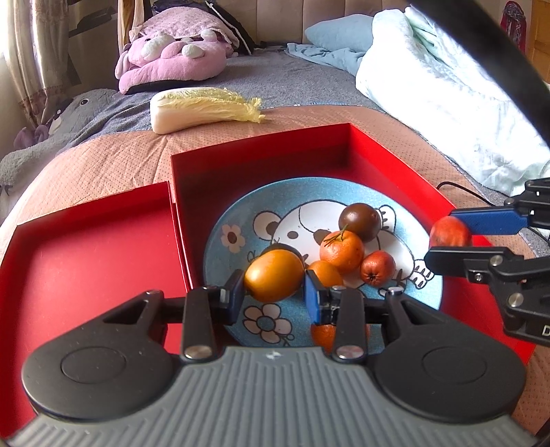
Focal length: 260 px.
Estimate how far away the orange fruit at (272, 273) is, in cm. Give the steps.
True span ≈ 2.9 cm
Edges: (263, 254), (285, 298)
Span in pixels = √((285 − 263)² + (298 − 254)²) = 49 px
Distance from the camera = focal length × true span / span in pixels = 260 × 2.9 / 49 = 15.4 cm
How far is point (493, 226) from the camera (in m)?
0.12
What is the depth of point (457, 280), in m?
0.20
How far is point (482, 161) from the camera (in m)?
0.33
